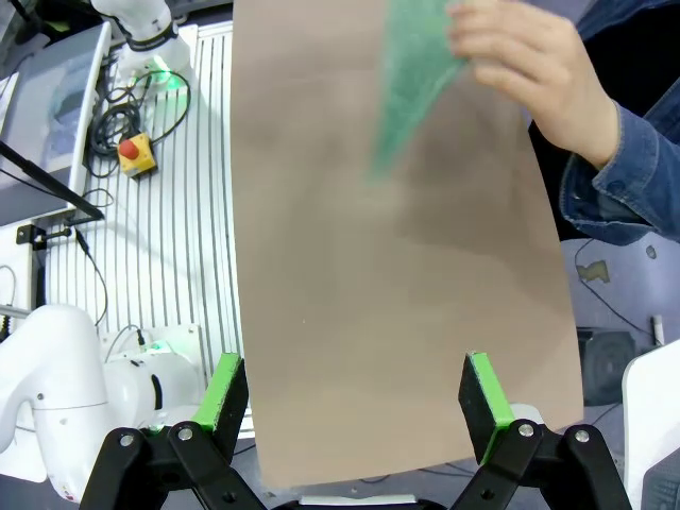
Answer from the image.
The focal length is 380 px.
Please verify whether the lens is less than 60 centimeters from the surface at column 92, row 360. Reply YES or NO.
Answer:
YES
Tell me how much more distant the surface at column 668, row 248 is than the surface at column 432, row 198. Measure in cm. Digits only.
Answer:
96.7
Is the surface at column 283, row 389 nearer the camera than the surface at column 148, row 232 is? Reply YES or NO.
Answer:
YES
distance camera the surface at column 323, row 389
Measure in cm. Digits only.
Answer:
59.4
